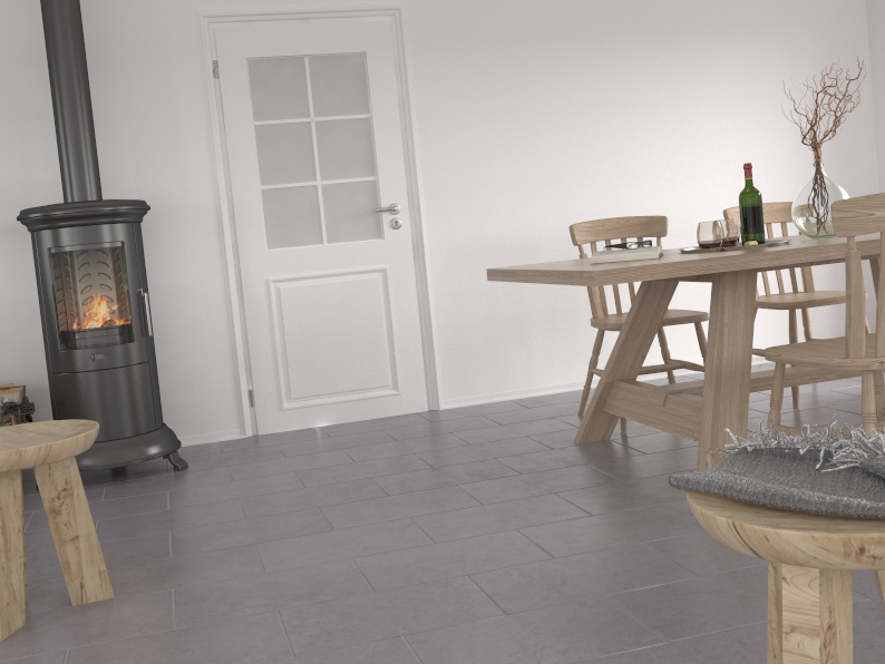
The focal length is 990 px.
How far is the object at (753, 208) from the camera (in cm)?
360.5
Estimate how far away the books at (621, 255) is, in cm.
352.5
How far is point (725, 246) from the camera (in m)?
3.601
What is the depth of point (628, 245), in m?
3.508
